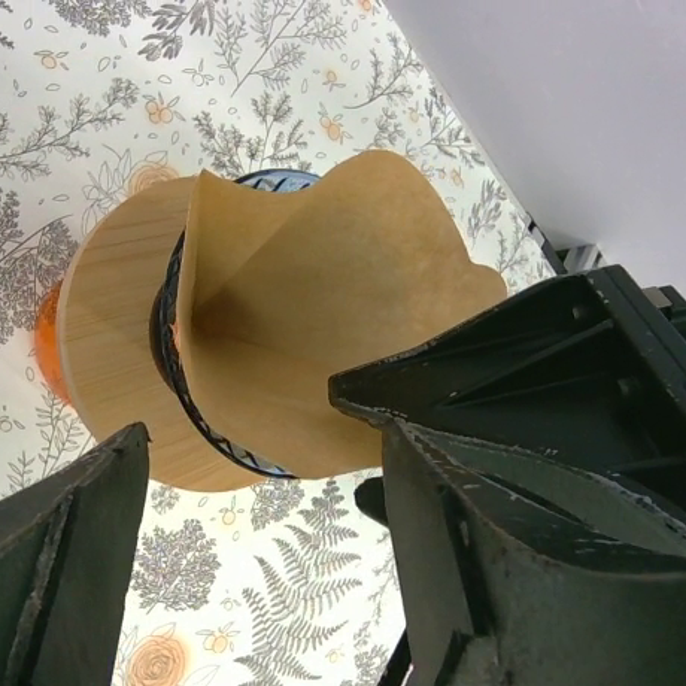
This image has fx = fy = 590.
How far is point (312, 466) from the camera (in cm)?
16.3
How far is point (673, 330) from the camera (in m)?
0.134
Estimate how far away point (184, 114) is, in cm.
37.2
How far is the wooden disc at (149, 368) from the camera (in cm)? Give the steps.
Actual size: about 9.9 cm
Opposite edges: (113, 212), (177, 487)
Size in pixels = sqrt((177 - 113)^2 + (487 - 212)^2) = 282 px
Depth = focal length * actual size / size in pixels = 590 * 9.9 / 282 = 20.7 cm
